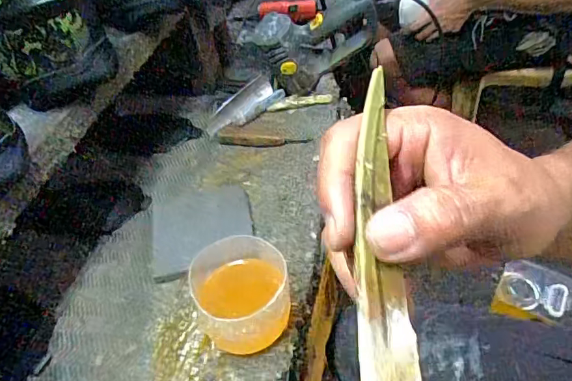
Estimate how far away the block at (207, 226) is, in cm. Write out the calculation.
Edge pixels: (152, 246), (250, 208)
True size ≈ 13.2 cm
Size in pixels = √((250 - 152)² + (246 - 208)²) = 105 px
Focal length ≈ 450 px
Distance = focal length × true size / size in pixels = 450 × 13.2 / 105 = 56.6 cm
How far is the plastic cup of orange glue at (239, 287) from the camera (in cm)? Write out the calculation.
Edge pixels: (239, 235), (239, 355)
True size ≈ 12.0 cm
Size in pixels = 355 - 235 = 120 px
Distance = focal length × true size / size in pixels = 450 × 12.0 / 120 = 45.0 cm
